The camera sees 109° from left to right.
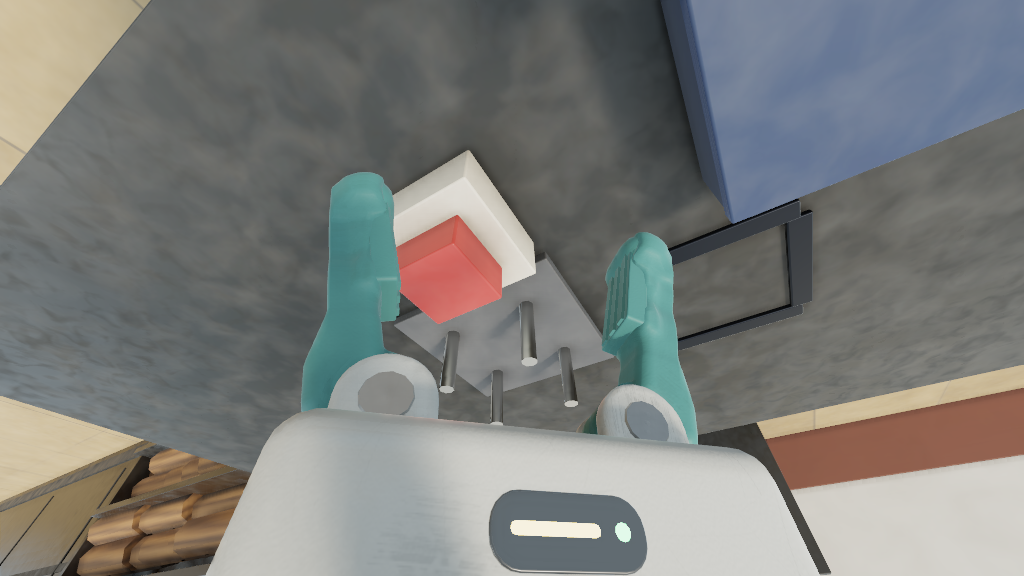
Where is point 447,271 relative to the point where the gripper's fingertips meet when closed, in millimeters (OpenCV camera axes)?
(-47, 7, 153)

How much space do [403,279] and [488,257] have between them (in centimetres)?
7.0

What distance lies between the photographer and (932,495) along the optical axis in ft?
6.670

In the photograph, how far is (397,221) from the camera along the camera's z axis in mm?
286

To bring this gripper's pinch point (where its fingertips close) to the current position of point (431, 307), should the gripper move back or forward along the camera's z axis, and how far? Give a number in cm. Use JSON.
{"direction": "forward", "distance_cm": 18.1}

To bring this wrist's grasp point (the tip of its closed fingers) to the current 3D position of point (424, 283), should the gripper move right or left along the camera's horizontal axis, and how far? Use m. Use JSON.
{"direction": "left", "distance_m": 0.067}

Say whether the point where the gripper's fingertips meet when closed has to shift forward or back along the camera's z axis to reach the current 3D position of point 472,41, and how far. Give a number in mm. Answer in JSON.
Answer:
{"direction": "forward", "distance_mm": 119}

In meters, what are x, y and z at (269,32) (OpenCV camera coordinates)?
(-0.155, -0.164, 0.236)

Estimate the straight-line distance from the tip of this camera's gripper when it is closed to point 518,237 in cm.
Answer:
20.0

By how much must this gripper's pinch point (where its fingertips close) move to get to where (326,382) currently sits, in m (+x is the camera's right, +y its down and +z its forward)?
(-0.032, 0.035, -0.057)

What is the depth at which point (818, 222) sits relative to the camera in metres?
0.348

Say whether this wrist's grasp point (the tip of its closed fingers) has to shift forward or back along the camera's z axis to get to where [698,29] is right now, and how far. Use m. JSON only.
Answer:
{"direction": "forward", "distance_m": 0.065}

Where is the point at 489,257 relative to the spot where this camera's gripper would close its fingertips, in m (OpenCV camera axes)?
(-0.018, -0.006, 0.182)

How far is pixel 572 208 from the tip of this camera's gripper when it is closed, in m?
0.225

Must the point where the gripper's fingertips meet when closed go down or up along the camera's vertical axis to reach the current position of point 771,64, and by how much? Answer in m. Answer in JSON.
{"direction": "up", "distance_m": 0.101}

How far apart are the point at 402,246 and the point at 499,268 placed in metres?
0.081

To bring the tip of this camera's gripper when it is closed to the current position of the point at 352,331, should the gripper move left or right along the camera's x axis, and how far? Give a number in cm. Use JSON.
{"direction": "left", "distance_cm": 3.1}

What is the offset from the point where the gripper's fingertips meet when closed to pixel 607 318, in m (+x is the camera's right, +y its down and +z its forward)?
(0.029, 0.028, -0.012)

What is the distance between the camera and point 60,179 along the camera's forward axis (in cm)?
30.5

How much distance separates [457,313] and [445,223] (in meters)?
0.076
